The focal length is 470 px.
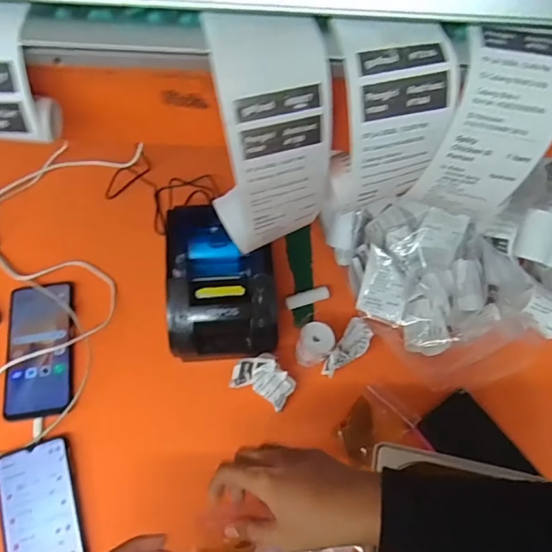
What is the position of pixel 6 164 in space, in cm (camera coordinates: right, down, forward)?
(-38.0, -15.8, 66.9)

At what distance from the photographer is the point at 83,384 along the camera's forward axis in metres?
0.560

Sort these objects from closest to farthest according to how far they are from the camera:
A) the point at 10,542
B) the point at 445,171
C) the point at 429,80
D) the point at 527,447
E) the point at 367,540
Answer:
the point at 429,80 < the point at 445,171 < the point at 367,540 < the point at 10,542 < the point at 527,447

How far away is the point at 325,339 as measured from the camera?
554mm

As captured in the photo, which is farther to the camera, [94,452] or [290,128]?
[94,452]

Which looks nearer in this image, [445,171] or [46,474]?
[445,171]

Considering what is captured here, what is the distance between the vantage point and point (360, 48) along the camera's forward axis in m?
0.236

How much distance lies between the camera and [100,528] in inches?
19.88

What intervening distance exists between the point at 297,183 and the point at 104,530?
43.9 centimetres

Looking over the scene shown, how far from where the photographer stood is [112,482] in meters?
0.528

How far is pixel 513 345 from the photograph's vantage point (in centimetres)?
58.9

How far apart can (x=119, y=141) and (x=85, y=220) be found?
0.138 m

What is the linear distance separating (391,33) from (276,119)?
73 millimetres

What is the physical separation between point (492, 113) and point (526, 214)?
13.59 inches

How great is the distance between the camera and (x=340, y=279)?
644 mm

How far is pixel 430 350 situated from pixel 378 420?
109 mm

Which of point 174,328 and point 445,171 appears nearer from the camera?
point 445,171

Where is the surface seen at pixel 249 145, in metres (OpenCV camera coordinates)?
(-0.014, -0.070, 0.254)

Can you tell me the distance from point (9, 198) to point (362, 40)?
60.0 centimetres

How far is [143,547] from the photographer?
37.1 cm

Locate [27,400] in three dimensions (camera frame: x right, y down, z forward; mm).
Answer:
(-285, 144, 544)

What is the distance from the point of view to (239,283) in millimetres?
555

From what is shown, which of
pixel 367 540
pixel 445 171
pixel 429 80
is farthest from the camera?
pixel 367 540
